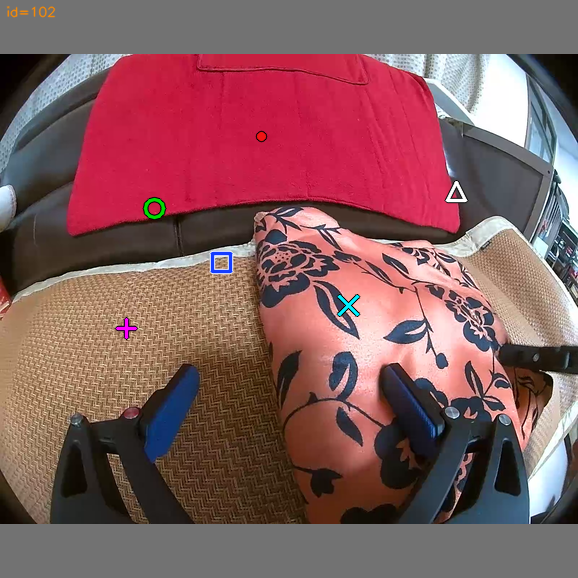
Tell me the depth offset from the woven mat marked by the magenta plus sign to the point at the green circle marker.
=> 8.3 cm
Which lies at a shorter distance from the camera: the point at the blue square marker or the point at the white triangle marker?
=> the point at the blue square marker
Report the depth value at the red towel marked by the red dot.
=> 28.0 cm
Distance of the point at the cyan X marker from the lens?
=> 12.2 cm
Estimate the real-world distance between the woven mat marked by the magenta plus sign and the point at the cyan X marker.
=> 21.1 cm
